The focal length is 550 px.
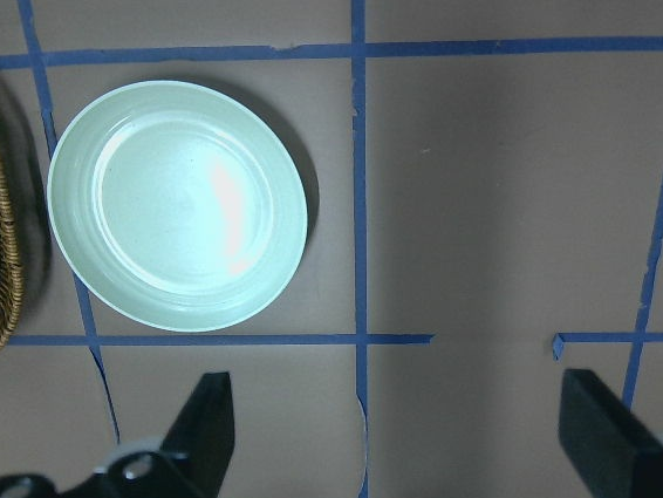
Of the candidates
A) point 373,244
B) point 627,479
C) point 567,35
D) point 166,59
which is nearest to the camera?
point 627,479

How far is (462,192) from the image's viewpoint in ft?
1.386

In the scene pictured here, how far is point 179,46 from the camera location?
400 millimetres

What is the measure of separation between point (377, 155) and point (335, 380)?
204mm

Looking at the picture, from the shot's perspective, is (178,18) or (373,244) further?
(373,244)

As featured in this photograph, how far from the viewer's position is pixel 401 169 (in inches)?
16.52

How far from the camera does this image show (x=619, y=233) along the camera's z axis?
0.425 meters

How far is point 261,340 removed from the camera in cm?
47.9

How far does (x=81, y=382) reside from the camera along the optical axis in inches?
19.91

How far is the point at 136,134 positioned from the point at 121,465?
1.170 feet

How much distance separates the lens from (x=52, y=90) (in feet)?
1.370

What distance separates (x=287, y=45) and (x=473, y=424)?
0.361m

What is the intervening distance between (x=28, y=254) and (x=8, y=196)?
2.75 inches

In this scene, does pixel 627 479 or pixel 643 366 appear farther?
pixel 643 366

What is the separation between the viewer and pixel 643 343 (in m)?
0.456

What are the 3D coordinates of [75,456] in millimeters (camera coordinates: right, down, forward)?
(-246, 200, 536)

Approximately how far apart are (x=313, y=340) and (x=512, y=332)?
0.561ft

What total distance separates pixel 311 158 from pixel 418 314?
15.8cm

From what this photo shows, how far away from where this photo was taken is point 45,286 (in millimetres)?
474

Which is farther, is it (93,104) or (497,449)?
(497,449)

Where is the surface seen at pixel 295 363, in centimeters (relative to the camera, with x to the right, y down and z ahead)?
(-3.1, 10.1, 48.5)

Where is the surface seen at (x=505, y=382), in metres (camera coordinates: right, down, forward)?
(0.154, 0.118, 0.478)

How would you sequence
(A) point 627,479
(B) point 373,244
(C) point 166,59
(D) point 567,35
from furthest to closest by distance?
(B) point 373,244 → (C) point 166,59 → (D) point 567,35 → (A) point 627,479
